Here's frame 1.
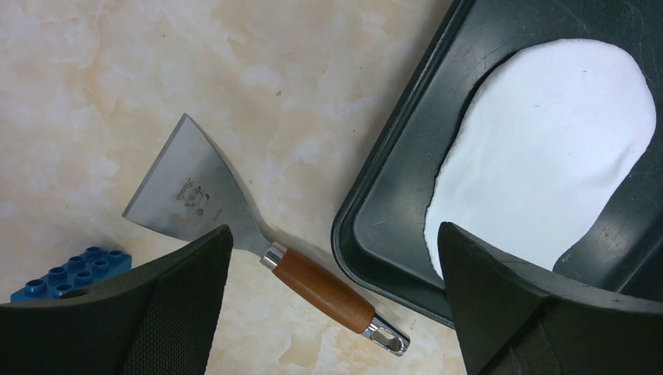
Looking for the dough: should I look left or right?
right
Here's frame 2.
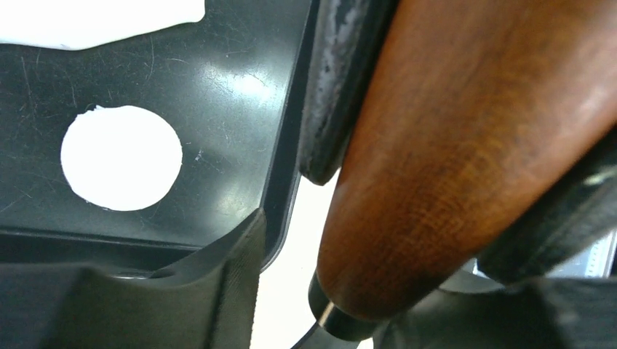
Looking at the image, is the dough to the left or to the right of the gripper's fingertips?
left
